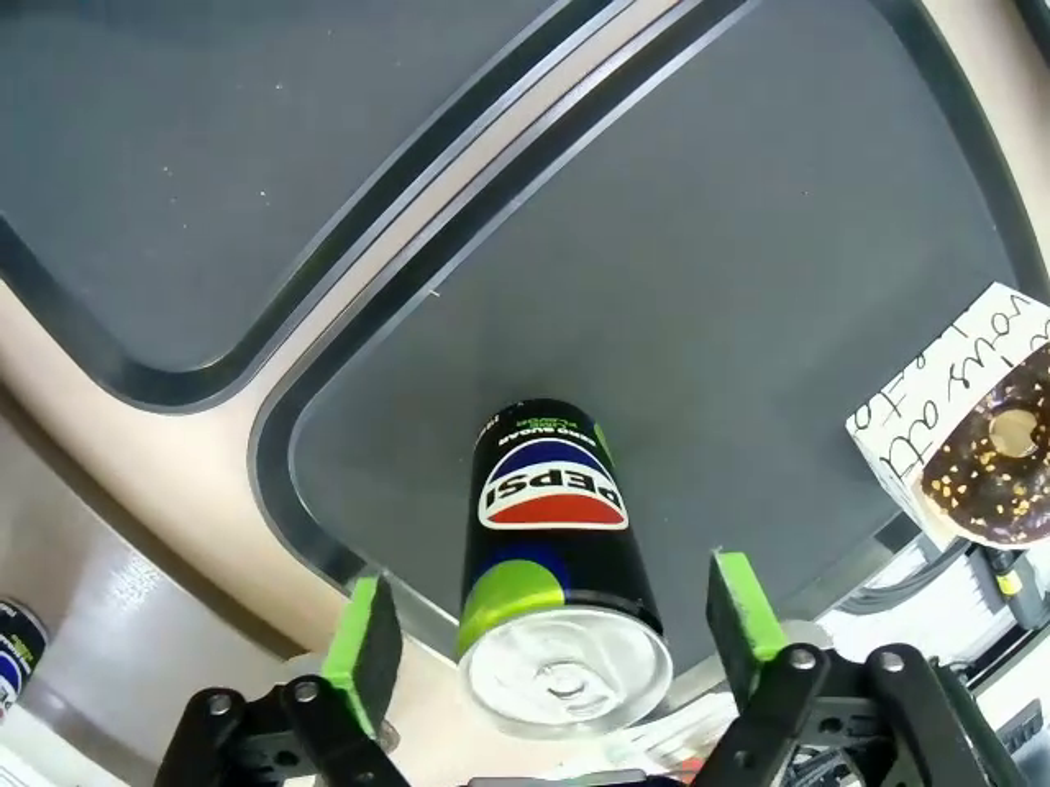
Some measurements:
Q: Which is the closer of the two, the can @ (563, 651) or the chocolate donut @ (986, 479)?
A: The can
